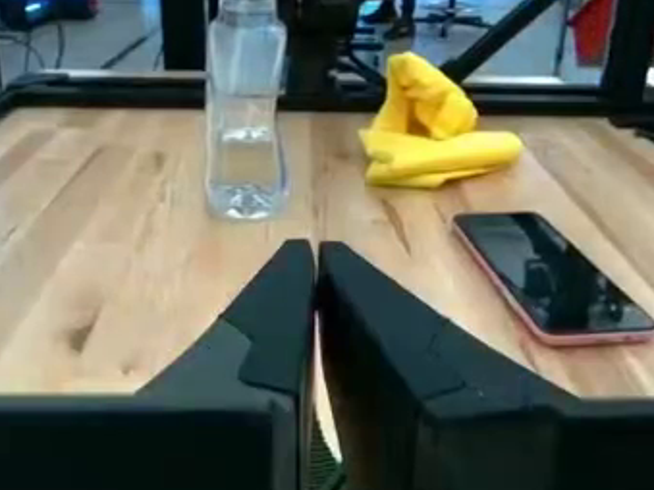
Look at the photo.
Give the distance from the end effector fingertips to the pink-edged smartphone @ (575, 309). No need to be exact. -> My estimate: 33 cm.
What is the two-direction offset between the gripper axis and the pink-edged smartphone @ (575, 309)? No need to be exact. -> You'd move 18 cm right and 16 cm down.
